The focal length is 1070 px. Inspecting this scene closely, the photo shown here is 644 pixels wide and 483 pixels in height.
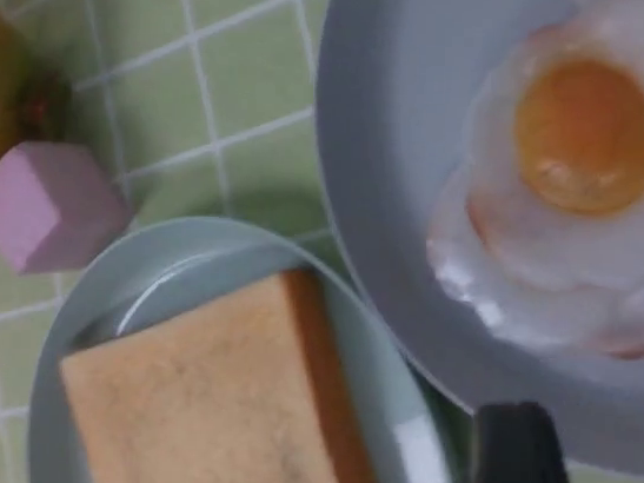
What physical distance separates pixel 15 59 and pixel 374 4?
0.477ft

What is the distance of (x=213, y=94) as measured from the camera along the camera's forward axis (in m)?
0.375

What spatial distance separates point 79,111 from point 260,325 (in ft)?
0.441

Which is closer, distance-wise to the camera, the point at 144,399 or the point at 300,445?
the point at 300,445

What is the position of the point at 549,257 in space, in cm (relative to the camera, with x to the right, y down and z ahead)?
(5.9, 0.4, 27.6)

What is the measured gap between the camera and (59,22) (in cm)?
42.3

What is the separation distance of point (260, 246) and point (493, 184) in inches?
3.78

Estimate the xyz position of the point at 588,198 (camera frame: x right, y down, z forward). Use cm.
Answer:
(6.7, -1.1, 27.0)

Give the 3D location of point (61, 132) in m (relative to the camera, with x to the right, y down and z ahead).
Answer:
(-0.101, -0.042, 0.415)

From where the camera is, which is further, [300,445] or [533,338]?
[300,445]

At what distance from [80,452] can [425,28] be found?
212mm

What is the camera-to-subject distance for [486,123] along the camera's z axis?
0.937 ft

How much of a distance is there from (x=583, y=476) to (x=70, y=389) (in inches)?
7.64

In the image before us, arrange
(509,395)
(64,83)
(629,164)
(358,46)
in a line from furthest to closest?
(64,83) > (358,46) > (509,395) > (629,164)

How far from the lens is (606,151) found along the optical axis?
266 millimetres

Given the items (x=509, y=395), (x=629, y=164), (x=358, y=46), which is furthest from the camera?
(x=358, y=46)

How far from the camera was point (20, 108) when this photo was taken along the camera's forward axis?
39.2 centimetres

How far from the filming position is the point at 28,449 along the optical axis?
1.334ft

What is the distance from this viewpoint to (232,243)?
356 millimetres

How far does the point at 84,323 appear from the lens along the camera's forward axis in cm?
39.7

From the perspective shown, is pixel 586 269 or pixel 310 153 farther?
pixel 310 153

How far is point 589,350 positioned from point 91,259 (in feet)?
0.654

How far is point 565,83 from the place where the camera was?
272mm
